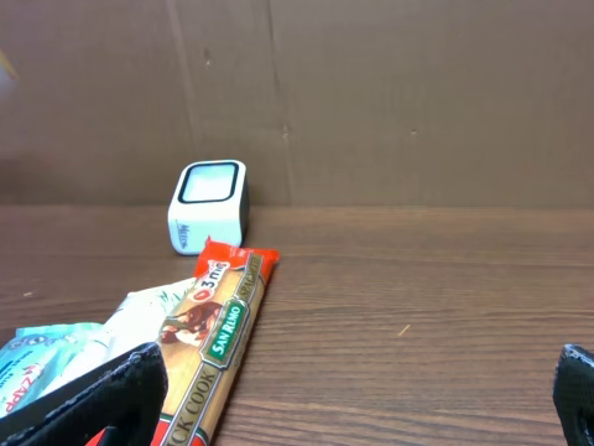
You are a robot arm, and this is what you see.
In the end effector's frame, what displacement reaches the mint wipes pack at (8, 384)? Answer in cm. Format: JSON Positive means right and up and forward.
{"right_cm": -25.7, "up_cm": -15.9, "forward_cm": 14.2}
